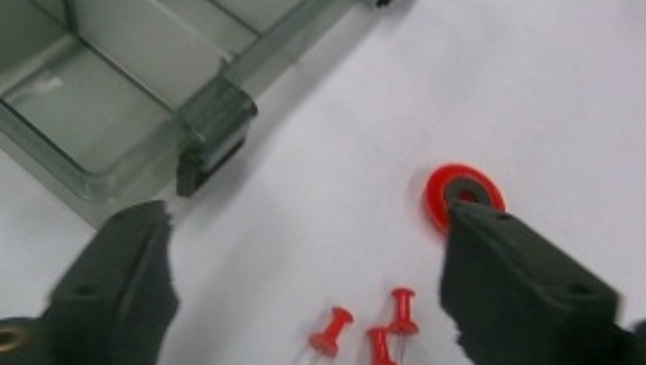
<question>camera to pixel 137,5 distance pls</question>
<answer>approximately 139 mm</answer>
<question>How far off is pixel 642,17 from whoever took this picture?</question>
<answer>approximately 271 mm</answer>
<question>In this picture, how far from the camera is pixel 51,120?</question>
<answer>approximately 154 mm</answer>
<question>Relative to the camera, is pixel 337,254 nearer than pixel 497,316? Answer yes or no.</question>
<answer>no</answer>
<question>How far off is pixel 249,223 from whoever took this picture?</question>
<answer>approximately 159 mm</answer>
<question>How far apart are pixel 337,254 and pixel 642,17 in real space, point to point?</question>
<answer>approximately 207 mm</answer>
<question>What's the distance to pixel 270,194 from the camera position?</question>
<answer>approximately 166 mm</answer>
